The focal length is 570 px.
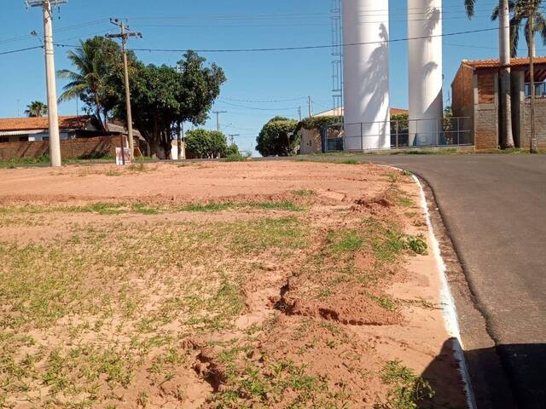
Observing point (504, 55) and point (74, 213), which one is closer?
point (74, 213)

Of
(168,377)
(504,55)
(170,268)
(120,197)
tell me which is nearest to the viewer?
(168,377)

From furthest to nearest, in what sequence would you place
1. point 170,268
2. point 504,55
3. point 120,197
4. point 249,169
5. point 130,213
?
point 504,55 → point 249,169 → point 120,197 → point 130,213 → point 170,268

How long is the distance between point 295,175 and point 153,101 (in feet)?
93.6

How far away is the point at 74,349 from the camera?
4402 millimetres

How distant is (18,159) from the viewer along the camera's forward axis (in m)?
41.8

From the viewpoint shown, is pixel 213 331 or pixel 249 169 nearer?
pixel 213 331

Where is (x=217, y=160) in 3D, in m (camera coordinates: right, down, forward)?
(-2.77, -2.21, 28.58)

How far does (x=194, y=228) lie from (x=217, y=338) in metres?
4.17

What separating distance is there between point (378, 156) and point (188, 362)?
2798 centimetres

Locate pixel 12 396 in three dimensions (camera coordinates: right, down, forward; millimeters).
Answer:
(-1716, 1267, 3744)

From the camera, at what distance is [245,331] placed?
4738 mm

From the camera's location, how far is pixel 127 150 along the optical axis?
27.0 m

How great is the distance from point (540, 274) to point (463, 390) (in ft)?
10.8

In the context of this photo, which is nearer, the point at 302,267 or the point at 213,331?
the point at 213,331

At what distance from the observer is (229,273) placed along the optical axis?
6285 millimetres

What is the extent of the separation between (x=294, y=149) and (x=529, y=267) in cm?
6109

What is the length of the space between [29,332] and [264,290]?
7.26 ft

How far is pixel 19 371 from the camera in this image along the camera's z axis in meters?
4.05

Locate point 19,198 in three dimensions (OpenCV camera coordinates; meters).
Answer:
(-5.90, -0.15, 13.22)

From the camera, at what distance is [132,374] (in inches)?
158

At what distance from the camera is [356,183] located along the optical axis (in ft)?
51.1

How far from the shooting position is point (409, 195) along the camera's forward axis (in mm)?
13242
